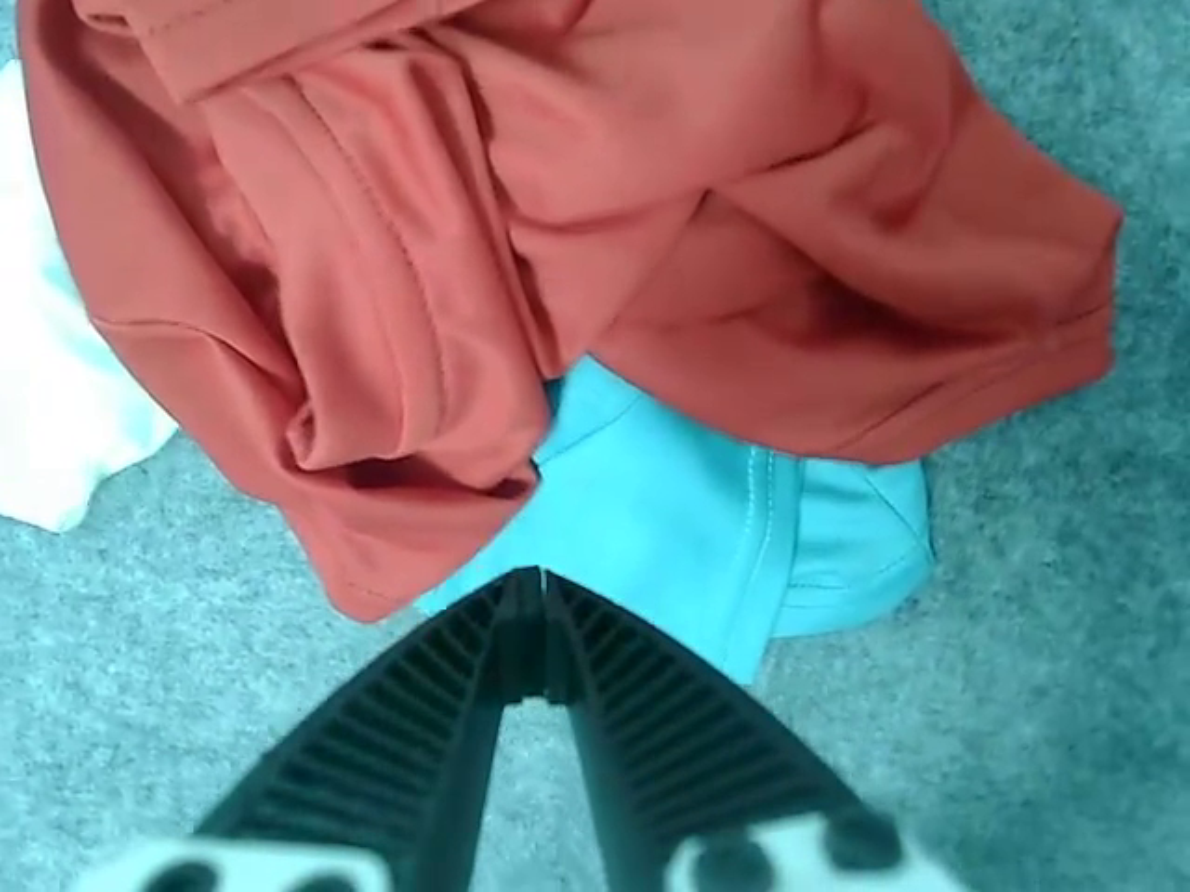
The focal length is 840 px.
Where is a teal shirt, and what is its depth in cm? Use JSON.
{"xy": [687, 521], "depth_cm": 21.2}
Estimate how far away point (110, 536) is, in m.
0.262
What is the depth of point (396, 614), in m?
0.259
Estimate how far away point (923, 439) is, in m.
0.219
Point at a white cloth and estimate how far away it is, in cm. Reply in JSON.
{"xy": [47, 400], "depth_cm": 23.4}
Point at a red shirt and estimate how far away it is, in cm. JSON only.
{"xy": [558, 223], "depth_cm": 16.1}
